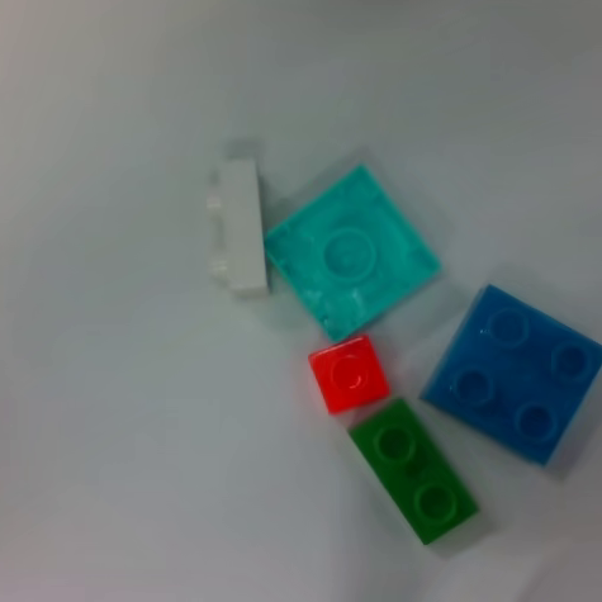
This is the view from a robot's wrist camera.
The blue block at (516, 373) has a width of three centimetres.
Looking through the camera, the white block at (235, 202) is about nineteen centimetres away.
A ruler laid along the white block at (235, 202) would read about three centimetres.
